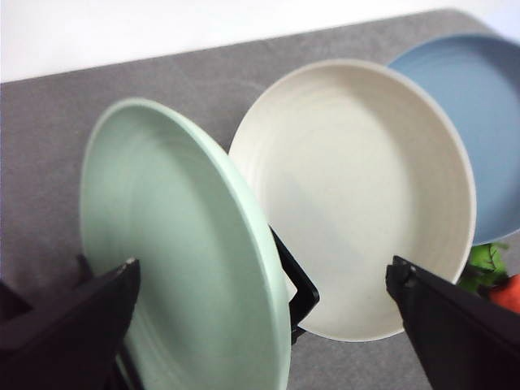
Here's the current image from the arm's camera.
Can you confirm the jaws are lined up with the green plate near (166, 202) to within 26 millimetres? True or false?
false
How far does the hand have to reach forward to get level with the green plate?
100 millimetres
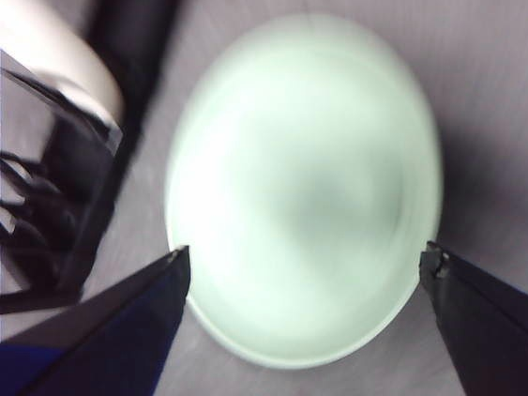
Can you confirm the jaws are lined up with the green plate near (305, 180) to within 20 millimetres? True or false?
false
How far does the hand have to reach forward to get level with the green plate?
149 millimetres
